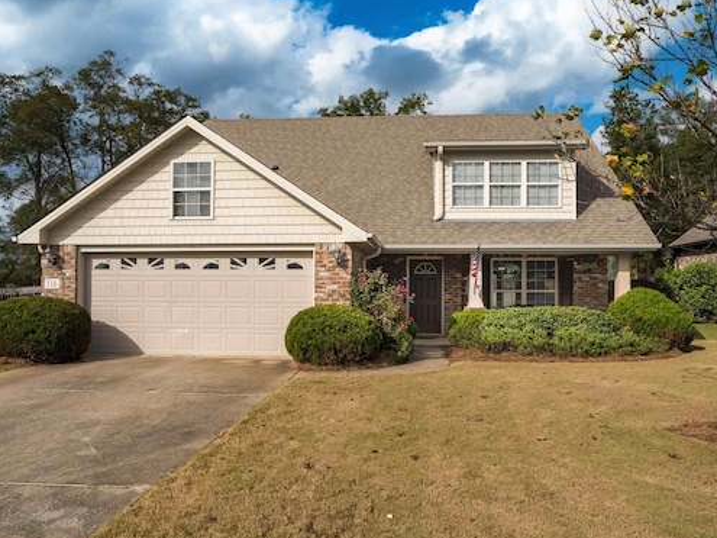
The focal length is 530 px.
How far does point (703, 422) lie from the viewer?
639 centimetres

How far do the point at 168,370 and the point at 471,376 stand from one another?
5909mm

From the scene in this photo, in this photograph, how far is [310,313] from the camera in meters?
10.9

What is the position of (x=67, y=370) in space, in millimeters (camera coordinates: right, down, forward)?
(-5758, 2009, 10599)

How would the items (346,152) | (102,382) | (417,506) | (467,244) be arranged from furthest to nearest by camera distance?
(346,152), (467,244), (102,382), (417,506)

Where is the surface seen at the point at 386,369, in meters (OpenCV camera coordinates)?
(0.56, 2.00, 10.60)

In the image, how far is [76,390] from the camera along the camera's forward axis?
28.7 feet

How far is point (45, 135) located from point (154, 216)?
1066 inches

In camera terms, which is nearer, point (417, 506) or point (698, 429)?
point (417, 506)

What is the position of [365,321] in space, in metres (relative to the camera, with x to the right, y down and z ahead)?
(0.15, 1.06, 10.73)

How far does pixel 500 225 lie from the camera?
50.0ft

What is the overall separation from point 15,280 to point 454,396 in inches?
1566

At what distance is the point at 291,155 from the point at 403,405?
12.9 meters

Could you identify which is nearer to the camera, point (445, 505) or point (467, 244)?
point (445, 505)

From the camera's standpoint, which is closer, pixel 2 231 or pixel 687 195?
pixel 687 195

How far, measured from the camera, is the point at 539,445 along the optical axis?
5780 millimetres

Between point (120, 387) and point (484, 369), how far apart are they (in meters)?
6.65

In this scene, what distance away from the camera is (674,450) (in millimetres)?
5544

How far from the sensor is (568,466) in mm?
5130

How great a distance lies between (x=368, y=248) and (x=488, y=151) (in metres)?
4.91

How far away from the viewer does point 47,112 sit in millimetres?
33482

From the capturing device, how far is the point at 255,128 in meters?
20.4

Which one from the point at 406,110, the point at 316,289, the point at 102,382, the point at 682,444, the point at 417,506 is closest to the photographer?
the point at 417,506
